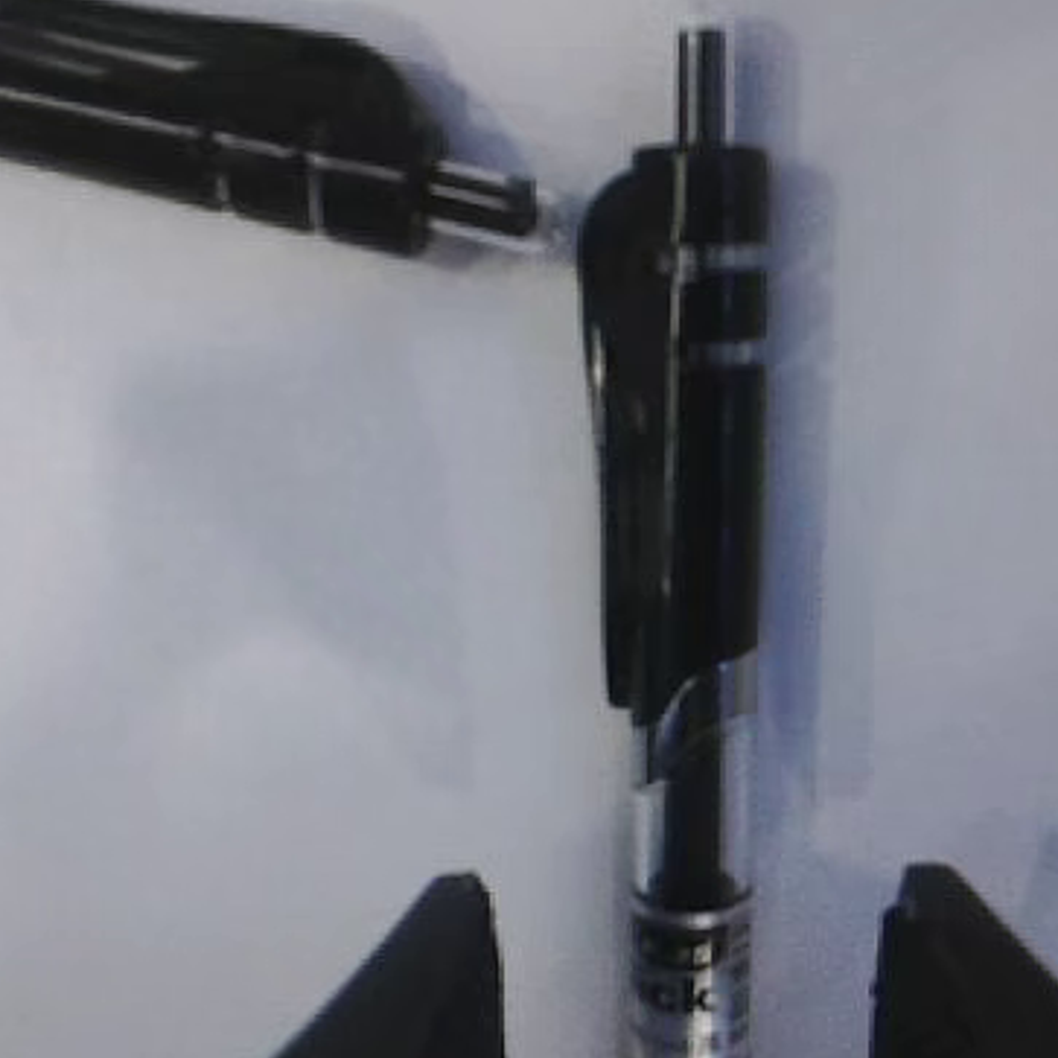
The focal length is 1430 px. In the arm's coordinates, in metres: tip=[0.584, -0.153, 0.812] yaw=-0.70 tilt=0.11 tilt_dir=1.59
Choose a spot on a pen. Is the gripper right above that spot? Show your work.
Pen: at (671, 243)
Where the gripper would land: (686, 849)
Offset right in the image ≈ -0.002 m
Offset up in the image ≈ 0.053 m
Image right, in the arm's axes = (cos(yaw), sin(yaw)) = (cos(-0.70), sin(-0.70)) = (0.765, -0.644)
Image up, in the arm's axes = (-sin(yaw), cos(yaw)) = (0.644, 0.765)
Move = offset right × image right + offset up × image up = -0.002 × (0.765, -0.644) + 0.053 × (0.644, 0.765) = (0.033, 0.042) m
New position = tip + move = (0.584, -0.153) + (0.033, 0.042) = (0.617, -0.111) m
Length of the move = √(0.033² + 0.042²) = 0.053 m
Lined up (within 0.02 m)? 0.053 ≥ 0.02, so no
